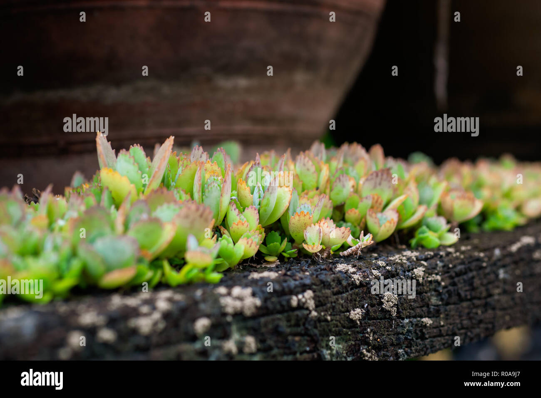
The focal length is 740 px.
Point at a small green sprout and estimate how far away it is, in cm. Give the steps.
Position in the image: (433, 233)
Opposite edges: (409, 241), (453, 233)
Span in the image = sqrt((453 - 409)^2 + (241 - 233)^2) = 45 px
True span: about 3.2 cm
Depth = focal length * true span / span in the image = 740 * 3.2 / 45 = 52.6 cm
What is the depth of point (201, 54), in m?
0.675
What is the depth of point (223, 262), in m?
0.432
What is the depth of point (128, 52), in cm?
65.1
